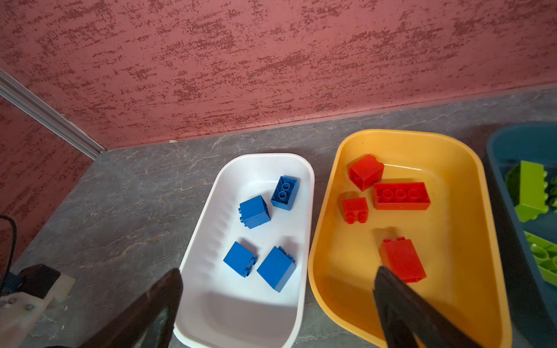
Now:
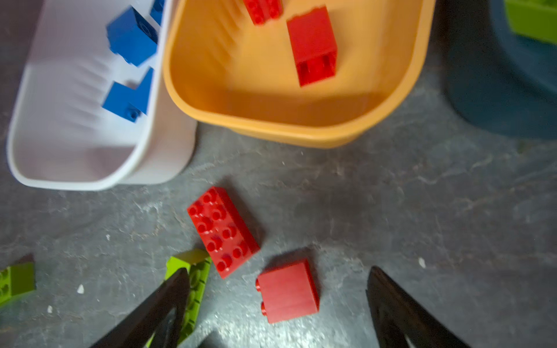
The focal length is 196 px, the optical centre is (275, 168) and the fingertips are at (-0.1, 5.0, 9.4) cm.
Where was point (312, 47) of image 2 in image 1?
[406, 270]
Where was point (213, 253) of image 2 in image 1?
out of view
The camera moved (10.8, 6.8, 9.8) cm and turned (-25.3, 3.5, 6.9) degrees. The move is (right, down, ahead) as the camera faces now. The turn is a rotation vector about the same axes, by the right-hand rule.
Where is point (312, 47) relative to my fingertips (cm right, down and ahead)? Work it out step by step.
In image 1: (406, 270)
Lens distortion: small, but non-square pixels can throw off triangulation
Depth ≈ 14.6 cm
Right of the camera ≈ 2.8 cm
Down from the camera ≈ -8.4 cm
Offset = (right, down, depth) - fingertips = (2.8, -8.4, 14.6) - (-0.1, 5.0, 9.4) = (2.9, -13.4, 5.2) cm
Between the fingers? no
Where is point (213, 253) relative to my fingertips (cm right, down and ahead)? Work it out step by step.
In image 1: out of view, so can't triangulate
Depth ≈ 15.6 cm
Right of the camera ≈ -4.9 cm
Down from the camera ≈ 6.3 cm
Offset = (right, down, depth) - fingertips = (-4.9, 6.3, 15.6) - (-0.1, 5.0, 9.4) = (-4.8, 1.3, 6.2) cm
Between the fingers? no
